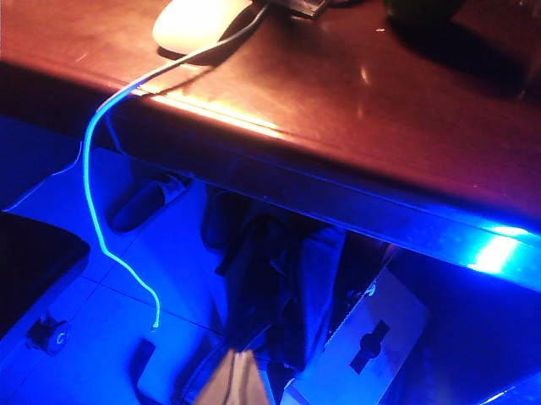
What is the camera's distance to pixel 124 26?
1.095 ft

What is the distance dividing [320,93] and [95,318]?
0.933 metres

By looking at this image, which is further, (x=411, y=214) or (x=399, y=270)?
(x=399, y=270)

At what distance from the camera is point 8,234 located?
1.616 ft

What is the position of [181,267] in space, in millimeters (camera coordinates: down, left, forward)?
(182, 276, 1100)

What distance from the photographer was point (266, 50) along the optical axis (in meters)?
0.325

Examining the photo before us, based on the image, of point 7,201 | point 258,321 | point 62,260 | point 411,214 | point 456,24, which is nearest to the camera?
point 411,214

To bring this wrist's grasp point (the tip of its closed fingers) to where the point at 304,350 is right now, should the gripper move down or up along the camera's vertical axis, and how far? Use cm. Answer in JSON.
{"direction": "down", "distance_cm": 20.4}

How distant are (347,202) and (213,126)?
0.348 ft

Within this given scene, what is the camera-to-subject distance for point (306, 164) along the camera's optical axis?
0.830ft

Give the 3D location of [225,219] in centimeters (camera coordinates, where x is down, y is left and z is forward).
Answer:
(5.1, 16.3, 119.1)

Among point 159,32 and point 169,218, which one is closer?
point 159,32

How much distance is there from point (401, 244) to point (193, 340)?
82.6 centimetres

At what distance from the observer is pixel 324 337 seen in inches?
25.67

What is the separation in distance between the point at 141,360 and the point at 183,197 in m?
0.518

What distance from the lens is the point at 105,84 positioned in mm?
279

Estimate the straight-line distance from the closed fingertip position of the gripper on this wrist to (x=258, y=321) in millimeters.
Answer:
655

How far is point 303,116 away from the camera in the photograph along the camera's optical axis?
271mm

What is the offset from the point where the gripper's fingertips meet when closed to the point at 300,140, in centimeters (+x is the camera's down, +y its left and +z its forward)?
(-8.0, -2.4, 16.0)

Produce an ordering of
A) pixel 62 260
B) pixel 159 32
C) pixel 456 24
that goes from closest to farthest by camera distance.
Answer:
1. pixel 159 32
2. pixel 456 24
3. pixel 62 260

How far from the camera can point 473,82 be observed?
314 millimetres

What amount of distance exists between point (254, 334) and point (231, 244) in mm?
468

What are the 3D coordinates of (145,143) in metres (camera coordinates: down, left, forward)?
(-0.046, 0.101, 0.295)

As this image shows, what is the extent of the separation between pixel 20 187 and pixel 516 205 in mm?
1308

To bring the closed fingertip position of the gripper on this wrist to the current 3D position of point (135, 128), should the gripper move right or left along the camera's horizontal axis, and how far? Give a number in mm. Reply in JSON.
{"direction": "left", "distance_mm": 97}

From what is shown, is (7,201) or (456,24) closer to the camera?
(456,24)

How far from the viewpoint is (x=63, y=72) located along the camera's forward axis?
0.935 feet
